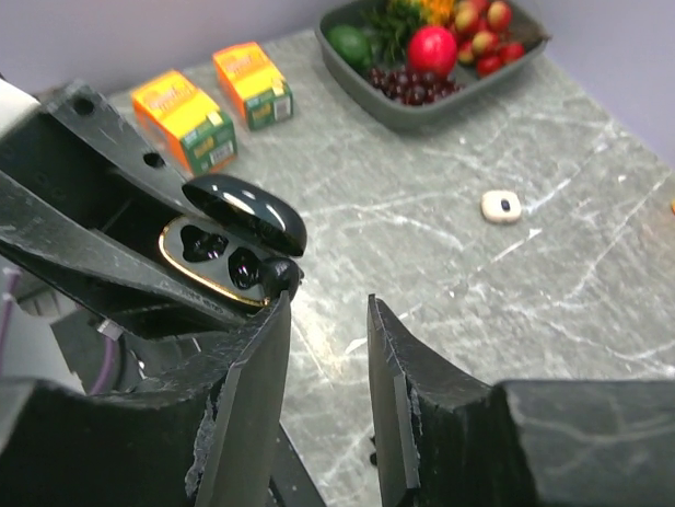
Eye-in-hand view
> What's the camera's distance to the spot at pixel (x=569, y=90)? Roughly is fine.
Close to 74 cm.
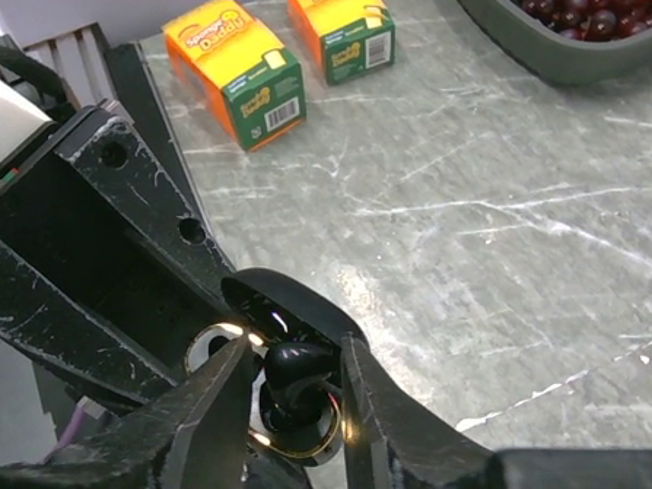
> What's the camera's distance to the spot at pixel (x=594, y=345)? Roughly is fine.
Close to 42 cm.
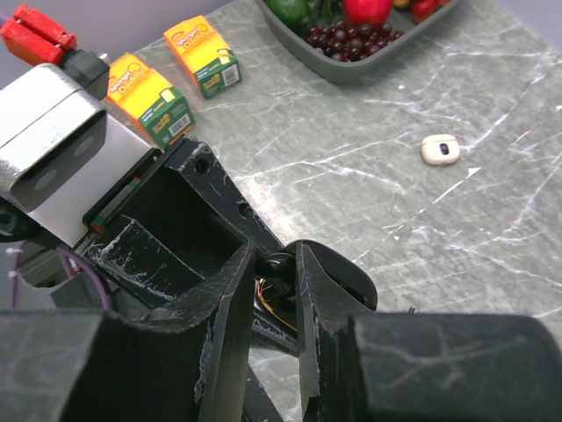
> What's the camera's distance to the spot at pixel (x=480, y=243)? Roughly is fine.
Close to 47 cm.
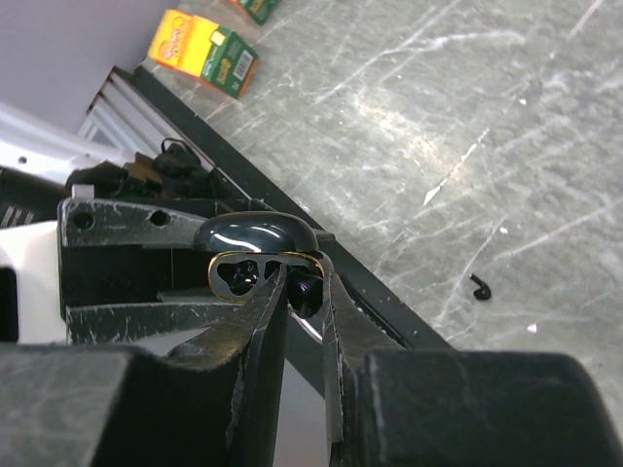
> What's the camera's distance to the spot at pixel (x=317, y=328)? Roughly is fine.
Close to 48 cm.
